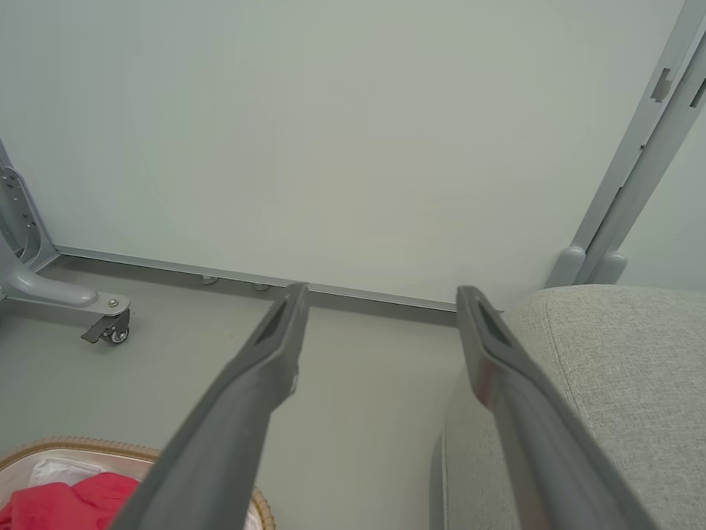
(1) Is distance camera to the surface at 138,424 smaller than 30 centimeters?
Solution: No.
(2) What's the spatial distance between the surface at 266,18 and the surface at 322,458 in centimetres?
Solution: 58.4 centimeters.
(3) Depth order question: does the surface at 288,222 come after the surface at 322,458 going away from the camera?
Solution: Yes.
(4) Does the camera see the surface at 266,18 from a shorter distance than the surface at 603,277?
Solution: Yes.
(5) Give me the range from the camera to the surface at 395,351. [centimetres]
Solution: 67.8 centimeters.
